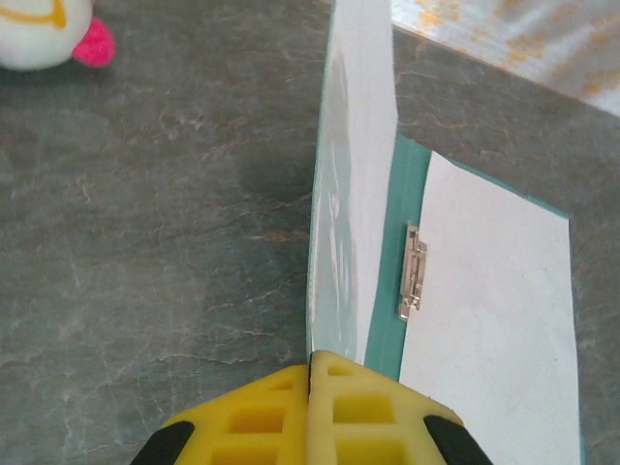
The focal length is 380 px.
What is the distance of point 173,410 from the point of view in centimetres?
26.4

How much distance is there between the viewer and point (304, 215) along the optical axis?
35.0 centimetres

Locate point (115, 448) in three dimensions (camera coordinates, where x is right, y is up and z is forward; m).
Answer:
(-0.123, -0.140, 0.246)

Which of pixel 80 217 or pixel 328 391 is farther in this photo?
pixel 80 217

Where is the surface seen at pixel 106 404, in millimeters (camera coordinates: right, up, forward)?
(-133, -114, 251)

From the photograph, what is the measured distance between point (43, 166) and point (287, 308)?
0.22 metres

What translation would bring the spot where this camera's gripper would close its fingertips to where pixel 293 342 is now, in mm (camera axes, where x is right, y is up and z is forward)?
(-11, -53, 214)

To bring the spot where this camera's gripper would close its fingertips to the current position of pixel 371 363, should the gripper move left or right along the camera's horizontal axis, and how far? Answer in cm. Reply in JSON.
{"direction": "right", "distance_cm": 5.5}

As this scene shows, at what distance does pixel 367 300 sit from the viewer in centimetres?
33.4

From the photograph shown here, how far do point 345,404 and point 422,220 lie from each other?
346 millimetres

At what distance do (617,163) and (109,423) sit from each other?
709mm

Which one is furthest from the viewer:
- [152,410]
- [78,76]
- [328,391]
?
[78,76]

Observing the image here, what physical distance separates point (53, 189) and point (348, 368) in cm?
28.9

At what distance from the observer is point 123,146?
1.026 ft

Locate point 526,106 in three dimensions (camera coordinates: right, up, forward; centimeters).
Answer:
(31.0, 17.9, 52.9)

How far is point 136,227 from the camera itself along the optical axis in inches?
11.63

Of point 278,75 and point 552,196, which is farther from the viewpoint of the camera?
point 552,196

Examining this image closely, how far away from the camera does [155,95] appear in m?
0.34

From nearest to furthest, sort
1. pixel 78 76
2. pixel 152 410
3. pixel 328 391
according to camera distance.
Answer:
pixel 328 391 < pixel 152 410 < pixel 78 76

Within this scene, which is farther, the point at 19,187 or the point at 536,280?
the point at 536,280

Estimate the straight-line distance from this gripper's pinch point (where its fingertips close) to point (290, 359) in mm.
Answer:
220

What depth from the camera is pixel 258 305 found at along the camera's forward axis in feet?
1.01

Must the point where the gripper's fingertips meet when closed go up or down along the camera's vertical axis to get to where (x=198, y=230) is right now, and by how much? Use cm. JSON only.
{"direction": "up", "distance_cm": 3.7}

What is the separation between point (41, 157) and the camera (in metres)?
0.29

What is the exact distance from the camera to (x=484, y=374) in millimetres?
359

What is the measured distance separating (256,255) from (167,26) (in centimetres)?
24.3

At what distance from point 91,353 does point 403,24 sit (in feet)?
1.64
